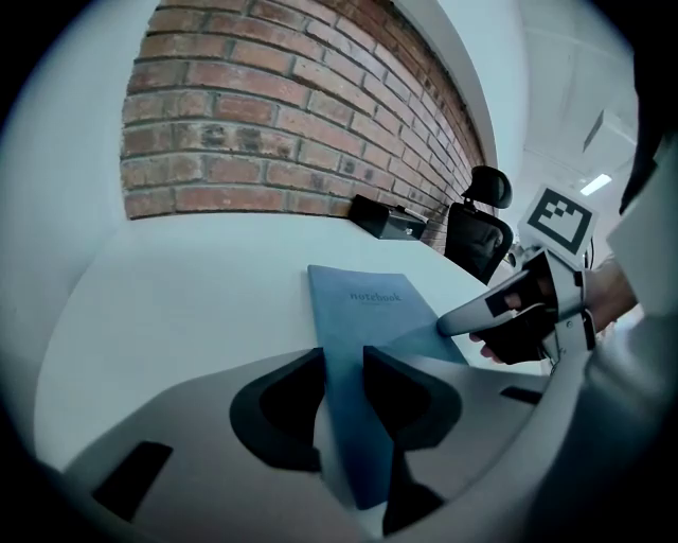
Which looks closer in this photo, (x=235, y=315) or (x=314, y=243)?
(x=235, y=315)

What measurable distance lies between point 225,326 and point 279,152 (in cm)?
33.6

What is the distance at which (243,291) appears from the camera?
0.474ft

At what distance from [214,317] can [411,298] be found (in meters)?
0.20

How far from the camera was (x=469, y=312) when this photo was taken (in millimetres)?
121

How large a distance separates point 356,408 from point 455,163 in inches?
42.86

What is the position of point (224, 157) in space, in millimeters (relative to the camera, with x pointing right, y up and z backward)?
(-220, 207, -223)

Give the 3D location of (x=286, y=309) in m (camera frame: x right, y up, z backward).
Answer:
(-0.053, -0.039, -0.146)

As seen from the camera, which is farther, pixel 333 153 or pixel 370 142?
pixel 370 142

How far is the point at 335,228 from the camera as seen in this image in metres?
0.38

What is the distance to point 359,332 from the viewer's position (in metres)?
0.13

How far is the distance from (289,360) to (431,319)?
146mm

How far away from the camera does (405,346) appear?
0.13 m

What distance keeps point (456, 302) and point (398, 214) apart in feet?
0.93

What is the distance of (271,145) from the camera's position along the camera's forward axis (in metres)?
0.26

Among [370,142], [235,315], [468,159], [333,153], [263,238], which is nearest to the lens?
[235,315]

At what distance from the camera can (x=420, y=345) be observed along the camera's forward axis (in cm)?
13.3

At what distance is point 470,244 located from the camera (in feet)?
2.41

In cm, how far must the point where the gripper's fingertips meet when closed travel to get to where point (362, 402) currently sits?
4.4

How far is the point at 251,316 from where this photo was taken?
127mm

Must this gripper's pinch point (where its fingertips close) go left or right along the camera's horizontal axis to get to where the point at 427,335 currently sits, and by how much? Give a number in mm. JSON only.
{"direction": "right", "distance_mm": 76}

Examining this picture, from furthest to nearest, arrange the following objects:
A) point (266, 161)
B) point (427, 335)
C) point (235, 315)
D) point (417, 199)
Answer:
point (417, 199), point (266, 161), point (427, 335), point (235, 315)

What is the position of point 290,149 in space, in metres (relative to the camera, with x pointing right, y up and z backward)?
(-0.110, 0.255, -0.287)

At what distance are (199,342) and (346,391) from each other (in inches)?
4.52

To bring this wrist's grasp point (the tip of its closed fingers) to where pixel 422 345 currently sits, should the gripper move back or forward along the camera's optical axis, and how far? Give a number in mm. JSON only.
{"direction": "forward", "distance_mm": 23}

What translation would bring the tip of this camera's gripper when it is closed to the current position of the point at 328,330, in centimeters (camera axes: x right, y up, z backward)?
(-1.9, 0.5, -1.1)
